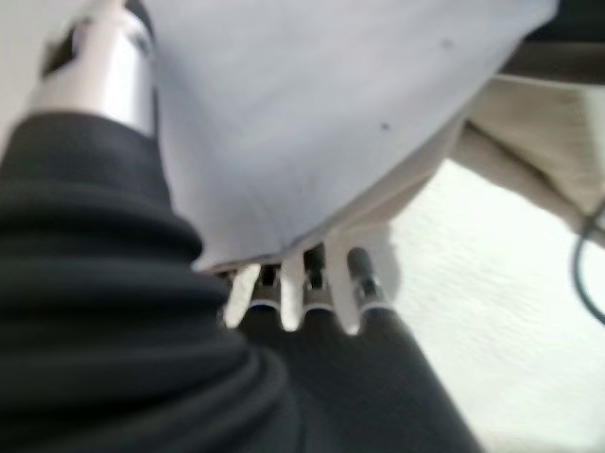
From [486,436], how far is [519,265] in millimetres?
185

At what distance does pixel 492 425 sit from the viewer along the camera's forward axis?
293mm

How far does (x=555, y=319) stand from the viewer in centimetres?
29.5

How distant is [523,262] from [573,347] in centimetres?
12.5

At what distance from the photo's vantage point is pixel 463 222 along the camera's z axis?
258mm

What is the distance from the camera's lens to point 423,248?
255 mm

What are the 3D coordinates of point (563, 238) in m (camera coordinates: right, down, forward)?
(0.291, 0.009, 0.283)

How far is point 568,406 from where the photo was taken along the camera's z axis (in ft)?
0.999

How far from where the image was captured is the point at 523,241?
0.909 feet

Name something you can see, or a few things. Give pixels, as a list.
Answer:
- white cloth (313, 112)

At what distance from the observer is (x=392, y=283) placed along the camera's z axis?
0.254 metres

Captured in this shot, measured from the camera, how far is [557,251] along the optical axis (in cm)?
28.5

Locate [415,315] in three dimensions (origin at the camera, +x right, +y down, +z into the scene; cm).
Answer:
(12.9, 8.1, 26.5)
